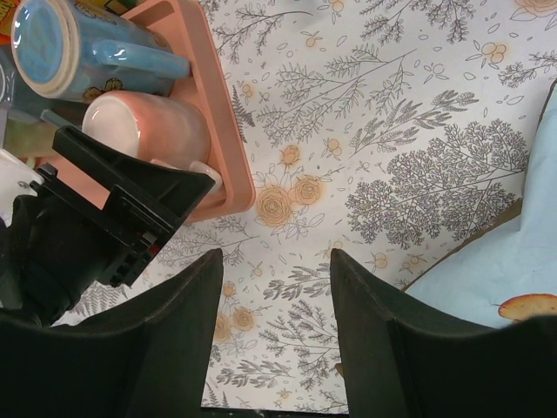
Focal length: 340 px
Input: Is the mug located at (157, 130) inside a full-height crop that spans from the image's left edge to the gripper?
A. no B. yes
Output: B.
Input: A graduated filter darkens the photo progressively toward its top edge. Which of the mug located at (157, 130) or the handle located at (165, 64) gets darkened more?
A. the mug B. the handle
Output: B.
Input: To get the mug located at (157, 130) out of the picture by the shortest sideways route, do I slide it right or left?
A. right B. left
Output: B.
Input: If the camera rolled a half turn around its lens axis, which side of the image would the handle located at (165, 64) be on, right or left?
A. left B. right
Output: B.
